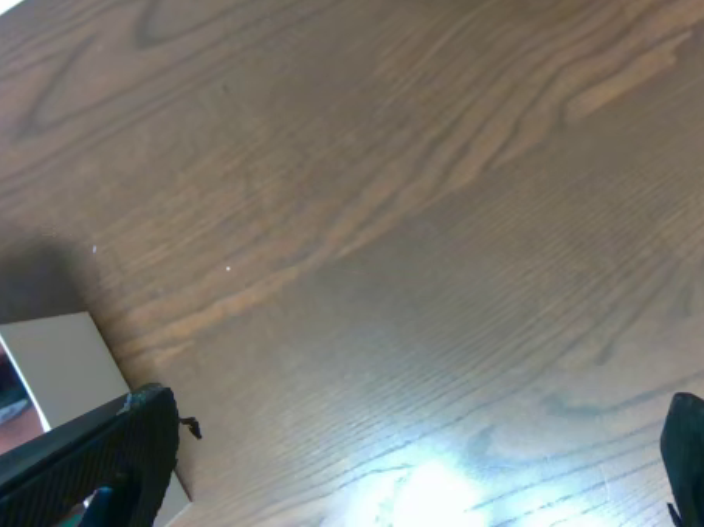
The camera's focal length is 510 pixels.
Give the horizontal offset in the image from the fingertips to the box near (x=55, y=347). Left 0.278 metres.
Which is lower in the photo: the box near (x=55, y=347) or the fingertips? The fingertips.
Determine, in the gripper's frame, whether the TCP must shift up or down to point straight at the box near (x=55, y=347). Down.
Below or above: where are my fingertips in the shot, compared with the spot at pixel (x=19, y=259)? Below.
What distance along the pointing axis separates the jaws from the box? 0.243 metres.
